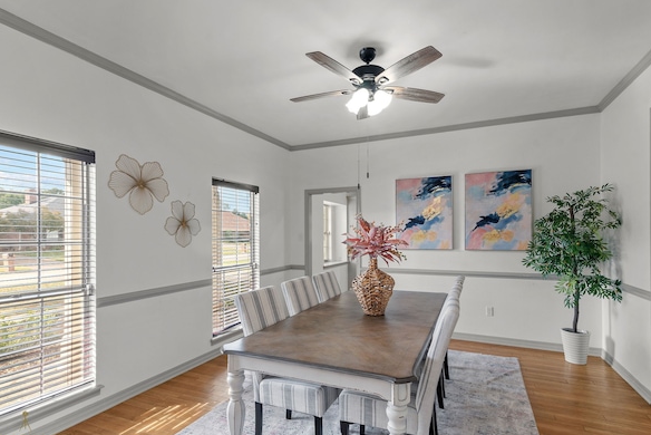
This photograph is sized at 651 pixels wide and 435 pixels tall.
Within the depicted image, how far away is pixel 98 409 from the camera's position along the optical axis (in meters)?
2.68

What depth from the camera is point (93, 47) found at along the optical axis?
2582mm

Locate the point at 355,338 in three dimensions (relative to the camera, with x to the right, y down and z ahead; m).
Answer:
(0.17, 0.71, 2.03)

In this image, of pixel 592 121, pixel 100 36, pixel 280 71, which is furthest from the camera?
pixel 592 121

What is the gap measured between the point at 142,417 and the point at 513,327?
3829 millimetres

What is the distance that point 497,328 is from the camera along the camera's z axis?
4.09m

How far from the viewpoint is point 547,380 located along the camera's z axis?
3.10 meters

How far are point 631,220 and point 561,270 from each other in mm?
744

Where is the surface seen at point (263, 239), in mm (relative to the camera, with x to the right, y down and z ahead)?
(-832, 294, 4753)

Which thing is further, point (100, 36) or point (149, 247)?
point (149, 247)

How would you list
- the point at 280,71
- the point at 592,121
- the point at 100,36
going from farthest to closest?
1. the point at 592,121
2. the point at 280,71
3. the point at 100,36

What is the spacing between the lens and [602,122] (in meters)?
3.66

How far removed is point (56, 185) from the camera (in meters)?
2.53

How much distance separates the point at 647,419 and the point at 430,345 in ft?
6.46

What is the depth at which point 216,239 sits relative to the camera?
13.1 ft

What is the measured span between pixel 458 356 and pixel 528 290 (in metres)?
1.16

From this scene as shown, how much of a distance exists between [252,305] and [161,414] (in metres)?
1.21

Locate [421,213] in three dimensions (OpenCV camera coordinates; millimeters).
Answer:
(1258, -52, 4492)

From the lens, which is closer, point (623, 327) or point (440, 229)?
point (623, 327)

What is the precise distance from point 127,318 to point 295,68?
97.7 inches

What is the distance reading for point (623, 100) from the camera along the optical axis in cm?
313

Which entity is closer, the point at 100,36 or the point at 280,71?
the point at 100,36

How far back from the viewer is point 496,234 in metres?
4.09
